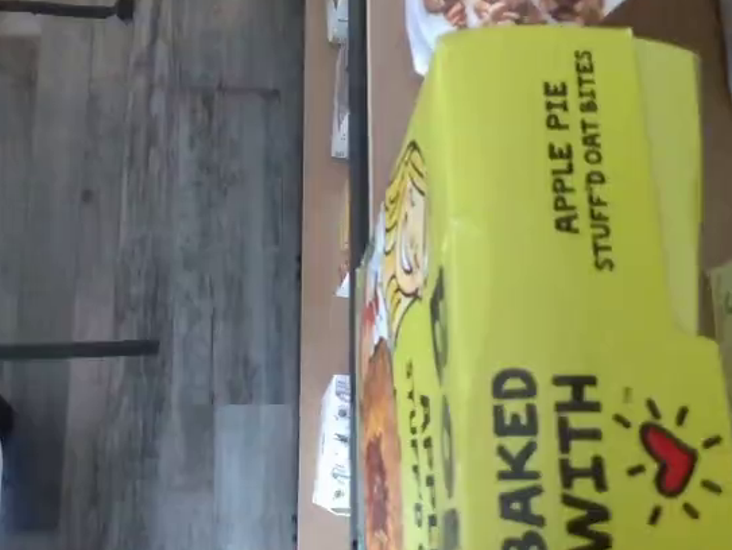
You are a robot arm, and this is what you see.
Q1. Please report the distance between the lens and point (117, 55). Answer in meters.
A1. 1.094

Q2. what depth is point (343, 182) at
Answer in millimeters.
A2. 1014

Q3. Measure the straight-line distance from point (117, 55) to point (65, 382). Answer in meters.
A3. 0.440

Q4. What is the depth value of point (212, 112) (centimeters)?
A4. 108.8

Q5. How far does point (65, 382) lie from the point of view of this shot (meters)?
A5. 0.976

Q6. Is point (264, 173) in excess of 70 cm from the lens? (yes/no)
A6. Yes

